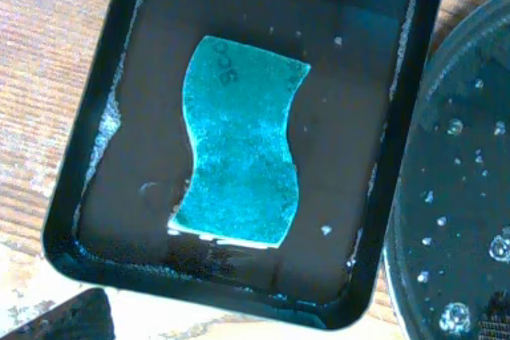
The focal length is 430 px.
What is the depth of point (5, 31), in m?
0.262
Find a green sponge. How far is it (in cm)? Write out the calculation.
Position in the image: (237, 209)
Endpoints: (229, 243), (252, 46)
Size in pixels = sqrt((252 - 229)**2 + (243 - 46)**2) = 198 px
Actual size ~ 12.5 cm
Depth = focal length * actual size / size in pixels = 430 * 12.5 / 198 = 27.1 cm
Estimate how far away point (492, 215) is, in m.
0.309
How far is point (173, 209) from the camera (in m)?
0.271
